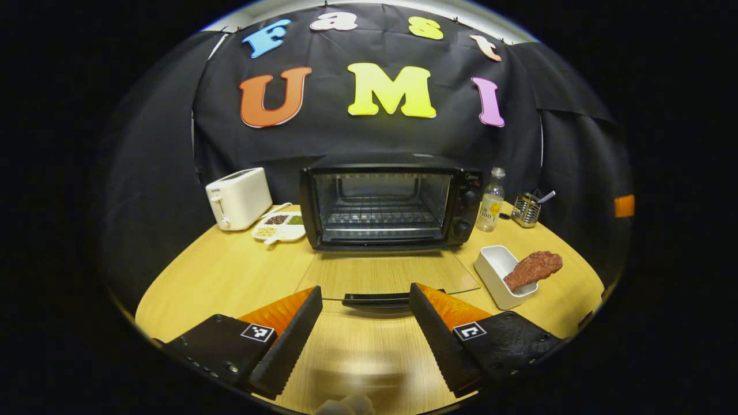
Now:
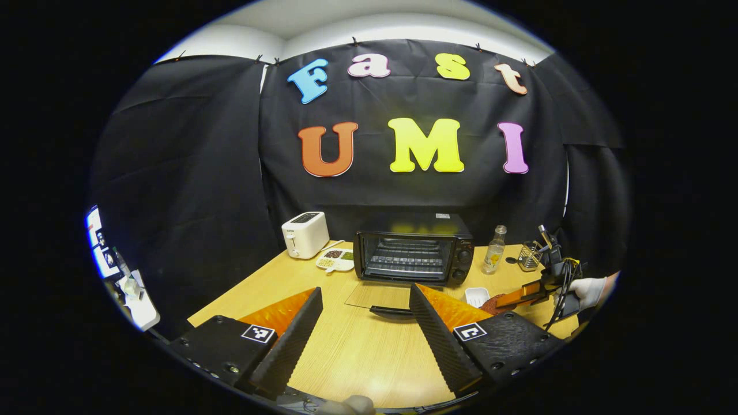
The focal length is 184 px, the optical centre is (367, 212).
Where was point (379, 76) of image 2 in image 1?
[344, 29]
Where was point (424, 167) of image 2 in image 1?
[390, 110]
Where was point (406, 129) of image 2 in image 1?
[369, 73]
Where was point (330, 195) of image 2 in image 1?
[272, 147]
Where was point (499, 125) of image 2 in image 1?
[473, 79]
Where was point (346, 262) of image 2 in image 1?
[293, 228]
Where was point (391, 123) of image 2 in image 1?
[351, 67]
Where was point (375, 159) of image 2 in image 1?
[330, 102]
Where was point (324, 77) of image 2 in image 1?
[282, 33]
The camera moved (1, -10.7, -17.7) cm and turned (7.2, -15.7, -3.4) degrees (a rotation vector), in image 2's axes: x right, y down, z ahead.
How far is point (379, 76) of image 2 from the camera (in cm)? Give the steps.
Match in image 1: (344, 29)
Lens distortion: too large to triangulate
Depth by eye ≈ 66.4 cm
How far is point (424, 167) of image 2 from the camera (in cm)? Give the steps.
Match in image 1: (390, 110)
Lens distortion: too large to triangulate
Depth by eye ≈ 73.9 cm
